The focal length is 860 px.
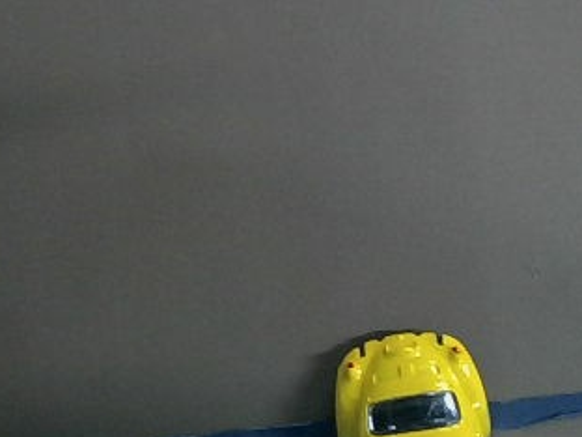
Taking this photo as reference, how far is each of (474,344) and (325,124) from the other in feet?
0.288

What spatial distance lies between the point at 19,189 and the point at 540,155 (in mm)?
172

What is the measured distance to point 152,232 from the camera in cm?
28.9

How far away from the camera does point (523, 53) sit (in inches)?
11.14

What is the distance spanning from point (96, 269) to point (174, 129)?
0.173ft

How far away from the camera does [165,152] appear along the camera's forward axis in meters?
0.290

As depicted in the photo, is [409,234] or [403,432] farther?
[409,234]

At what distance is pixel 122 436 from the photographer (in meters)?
0.286

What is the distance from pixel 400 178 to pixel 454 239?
27mm

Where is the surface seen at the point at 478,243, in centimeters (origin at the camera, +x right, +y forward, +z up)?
(6.2, 28.1, -0.8)

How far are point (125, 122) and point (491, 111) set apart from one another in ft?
0.397

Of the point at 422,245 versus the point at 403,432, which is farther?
the point at 422,245

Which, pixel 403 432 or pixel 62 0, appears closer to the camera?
pixel 403 432

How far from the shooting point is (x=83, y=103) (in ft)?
0.960

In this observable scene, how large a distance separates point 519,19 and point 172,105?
0.119m

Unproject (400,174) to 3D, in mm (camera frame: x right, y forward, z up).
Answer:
(36, 284, 15)

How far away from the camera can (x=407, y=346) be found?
0.864 ft

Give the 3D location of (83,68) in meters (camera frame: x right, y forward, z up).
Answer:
(-0.068, 0.293, 0.050)

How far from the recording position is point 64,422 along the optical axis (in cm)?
28.7

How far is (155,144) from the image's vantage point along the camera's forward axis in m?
0.290

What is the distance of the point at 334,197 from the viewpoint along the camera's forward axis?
0.285 metres
